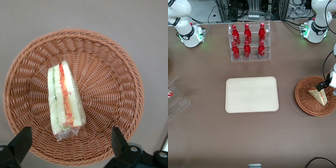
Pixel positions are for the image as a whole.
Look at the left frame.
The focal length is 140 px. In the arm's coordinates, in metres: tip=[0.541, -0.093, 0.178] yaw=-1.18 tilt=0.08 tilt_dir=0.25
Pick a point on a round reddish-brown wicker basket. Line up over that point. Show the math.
Round reddish-brown wicker basket: at (117, 84)
Going straight down, the gripper lands at: (75, 113)
Gap right in the image: about 0.095 m
Gap up in the image: about 0.041 m
Image right, in the arm's axes = (cos(yaw), sin(yaw)) = (cos(-1.18), sin(-1.18)) = (0.381, -0.925)
Image up, in the arm's axes = (-sin(yaw), cos(yaw)) = (0.925, 0.381)
Move = gap right * image right + gap up * image up = 0.095 * (0.381, -0.925) + 0.041 * (0.925, 0.381) = (0.074, -0.072) m
New position = tip + move = (0.541, -0.093) + (0.074, -0.072) = (0.615, -0.165) m
Distance to move = sqrt(0.074^2 + (-0.072)^2) = 0.103 m
Lined up to begin with (within 0.02 m)? 0.103 >= 0.02, so no
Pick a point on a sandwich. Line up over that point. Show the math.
Sandwich: at (64, 99)
Going straight down, the gripper lands at: (75, 113)
Gap right in the image: about -0.019 m
Gap up in the image: about 0.021 m
Image right, in the arm's axes = (cos(yaw), sin(yaw)) = (cos(-1.18), sin(-1.18)) = (0.381, -0.925)
Image up, in the arm's axes = (-sin(yaw), cos(yaw)) = (0.925, 0.381)
Move = gap right * image right + gap up * image up = -0.019 * (0.381, -0.925) + 0.021 * (0.925, 0.381) = (0.012, 0.026) m
New position = tip + move = (0.541, -0.093) + (0.012, 0.026) = (0.553, -0.067) m
Distance to move = sqrt(0.012^2 + 0.026^2) = 0.029 m
Lined up to begin with (within 0.02 m)? 0.029 >= 0.02, so no
